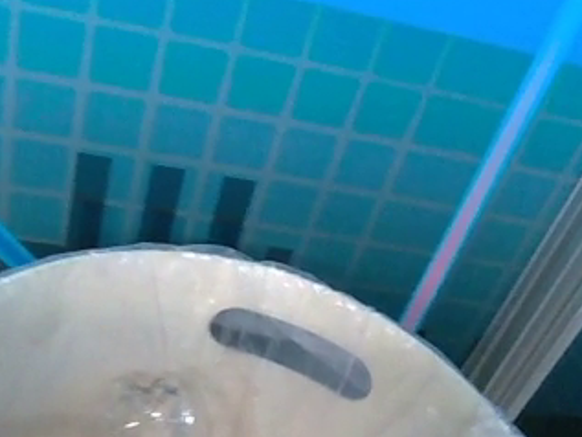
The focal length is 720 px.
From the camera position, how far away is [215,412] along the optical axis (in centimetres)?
39.8

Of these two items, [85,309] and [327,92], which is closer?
[85,309]

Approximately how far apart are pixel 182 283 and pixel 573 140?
25.4cm

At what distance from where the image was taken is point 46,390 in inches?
13.10

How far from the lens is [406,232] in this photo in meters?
0.474

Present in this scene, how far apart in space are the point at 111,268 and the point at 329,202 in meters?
0.164

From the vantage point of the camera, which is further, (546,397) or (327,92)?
(546,397)

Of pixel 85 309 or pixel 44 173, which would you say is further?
pixel 44 173

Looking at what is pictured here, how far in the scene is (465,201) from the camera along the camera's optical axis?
46.8 cm

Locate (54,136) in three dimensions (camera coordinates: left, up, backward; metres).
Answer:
(0.132, 0.045, -0.396)

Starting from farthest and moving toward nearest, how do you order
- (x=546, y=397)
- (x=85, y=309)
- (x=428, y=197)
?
(x=546, y=397) → (x=428, y=197) → (x=85, y=309)

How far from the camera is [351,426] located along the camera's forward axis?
14.92 inches

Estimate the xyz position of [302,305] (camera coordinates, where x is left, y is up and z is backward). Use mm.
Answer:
(-5, -45, -366)

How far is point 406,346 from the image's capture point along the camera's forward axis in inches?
13.90

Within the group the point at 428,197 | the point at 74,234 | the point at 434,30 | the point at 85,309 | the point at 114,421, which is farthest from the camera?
the point at 428,197

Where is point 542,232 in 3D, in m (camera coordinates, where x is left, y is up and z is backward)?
(-0.164, -0.011, -0.490)

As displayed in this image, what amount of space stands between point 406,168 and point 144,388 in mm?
204

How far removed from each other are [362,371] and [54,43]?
0.759ft

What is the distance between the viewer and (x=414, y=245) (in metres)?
0.481

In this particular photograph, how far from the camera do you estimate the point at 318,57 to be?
1.313 ft

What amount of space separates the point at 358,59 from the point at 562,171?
15.5 centimetres

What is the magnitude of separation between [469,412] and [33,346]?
0.655 feet

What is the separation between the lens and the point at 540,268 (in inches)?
19.34
